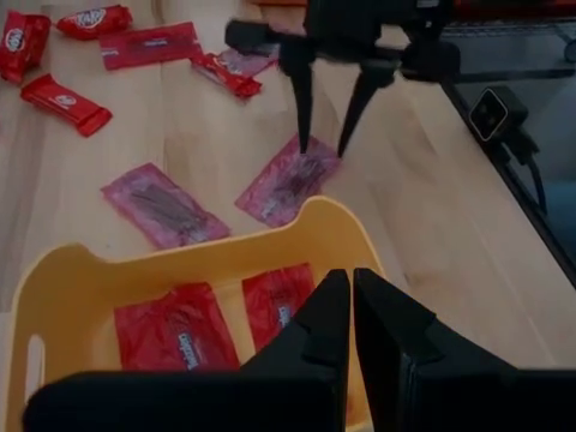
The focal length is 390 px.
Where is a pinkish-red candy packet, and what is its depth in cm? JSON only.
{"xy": [161, 209], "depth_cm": 33.6}
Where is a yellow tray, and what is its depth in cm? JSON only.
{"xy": [76, 286], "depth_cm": 24.5}
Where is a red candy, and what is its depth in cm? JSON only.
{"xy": [45, 94], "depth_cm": 38.7}
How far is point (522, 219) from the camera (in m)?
0.383
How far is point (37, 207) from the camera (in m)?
0.328
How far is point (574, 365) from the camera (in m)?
0.304
